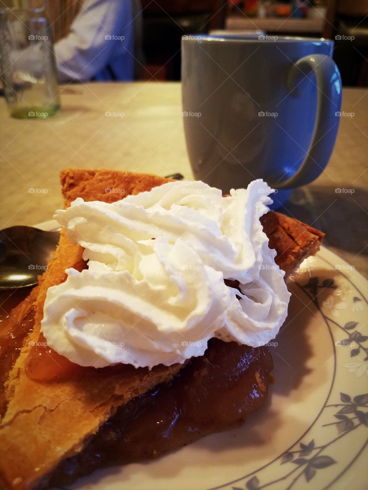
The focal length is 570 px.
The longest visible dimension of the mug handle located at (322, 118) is 0.066m.
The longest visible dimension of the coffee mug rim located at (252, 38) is 0.084m.
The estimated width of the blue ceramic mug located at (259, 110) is 0.090m.
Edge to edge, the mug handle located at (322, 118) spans 0.027m.
